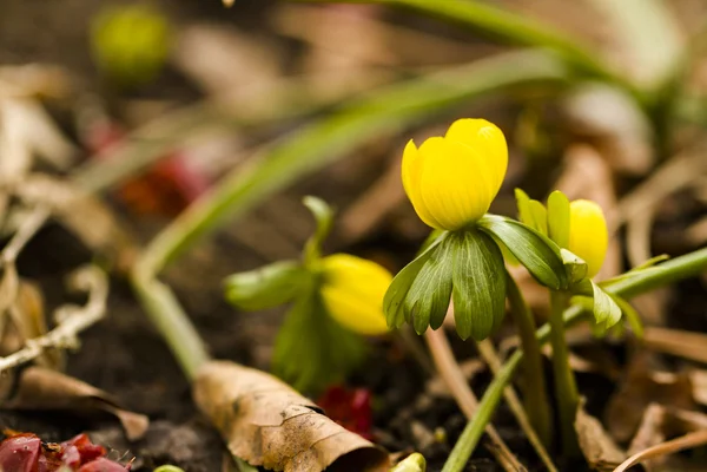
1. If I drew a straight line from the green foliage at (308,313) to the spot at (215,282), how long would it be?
That's roughly 7.8cm.
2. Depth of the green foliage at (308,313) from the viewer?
About 23.8cm from the camera.
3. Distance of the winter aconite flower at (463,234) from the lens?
That's 19.7cm.
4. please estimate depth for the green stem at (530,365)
Estimated at 21.2cm.
